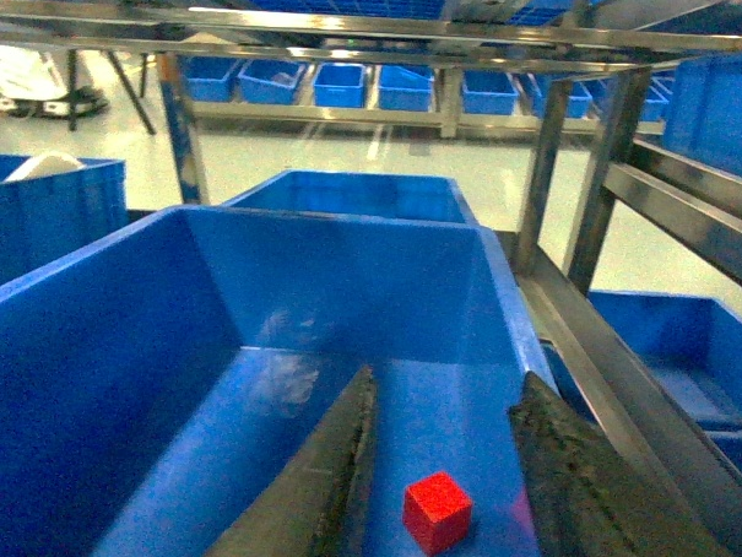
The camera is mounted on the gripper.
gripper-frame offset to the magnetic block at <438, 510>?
Right by 1.3cm / down by 24.3cm / forward by 13.7cm.

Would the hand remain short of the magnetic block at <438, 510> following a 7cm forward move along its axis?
Yep.

